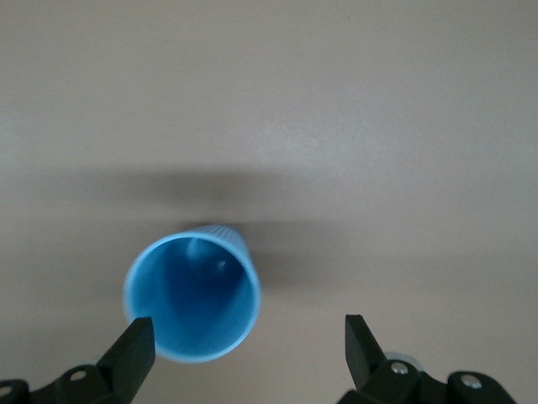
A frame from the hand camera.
Input: Tell me how far into the scene the blue cup at (x=193, y=281) sits, measured from the camera.
Output: 28.9 centimeters.
Input: Align with the blue cup at (x=193, y=281): left or right?
Output: Left.
